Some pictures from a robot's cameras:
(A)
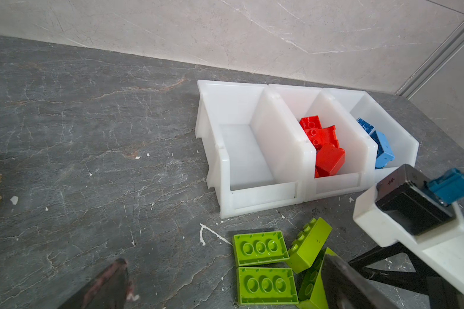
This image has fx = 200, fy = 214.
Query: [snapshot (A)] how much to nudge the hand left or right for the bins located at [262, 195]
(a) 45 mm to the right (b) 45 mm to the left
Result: a
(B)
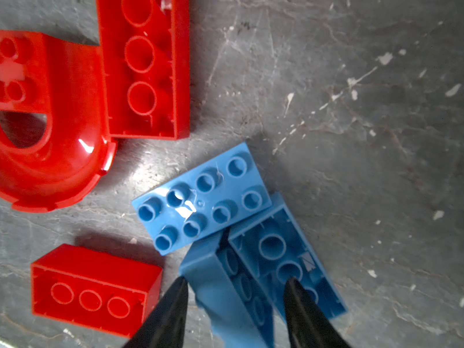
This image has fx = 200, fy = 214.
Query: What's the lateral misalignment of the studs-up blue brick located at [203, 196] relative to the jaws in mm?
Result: 16 mm to the left
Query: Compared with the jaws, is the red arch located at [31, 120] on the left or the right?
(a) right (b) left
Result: b
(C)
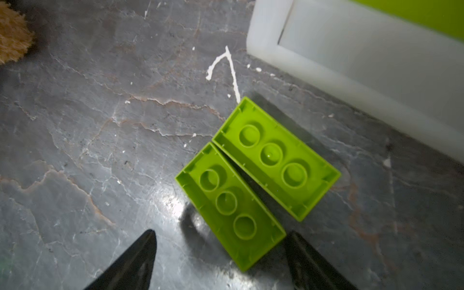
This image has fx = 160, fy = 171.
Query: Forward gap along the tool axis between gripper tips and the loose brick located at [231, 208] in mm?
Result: 8 mm
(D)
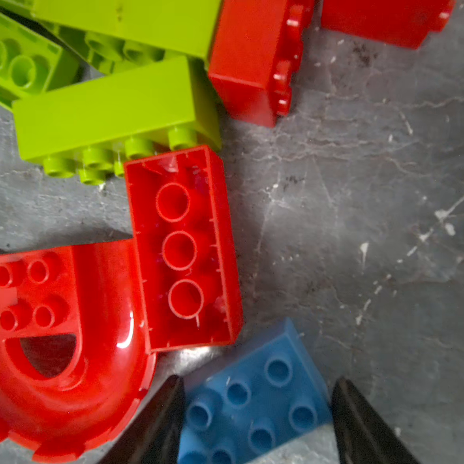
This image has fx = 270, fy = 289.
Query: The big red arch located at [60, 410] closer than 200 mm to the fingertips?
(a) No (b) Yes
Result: b
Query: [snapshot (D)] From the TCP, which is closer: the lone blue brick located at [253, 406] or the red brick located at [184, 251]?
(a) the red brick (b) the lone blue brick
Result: b
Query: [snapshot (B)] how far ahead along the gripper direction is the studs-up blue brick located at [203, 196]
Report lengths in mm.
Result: 17 mm
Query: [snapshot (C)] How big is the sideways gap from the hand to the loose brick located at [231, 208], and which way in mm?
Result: 6 mm to the right
